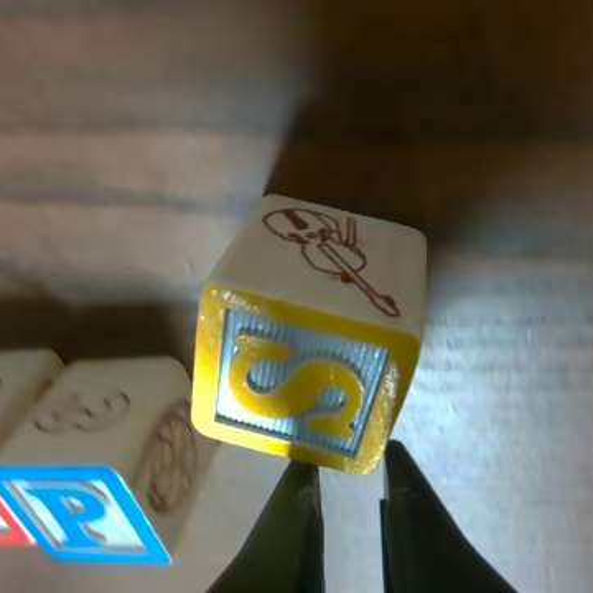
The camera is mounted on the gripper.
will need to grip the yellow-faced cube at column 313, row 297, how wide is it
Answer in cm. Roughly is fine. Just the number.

3

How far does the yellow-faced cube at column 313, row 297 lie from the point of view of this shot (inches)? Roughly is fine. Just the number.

3

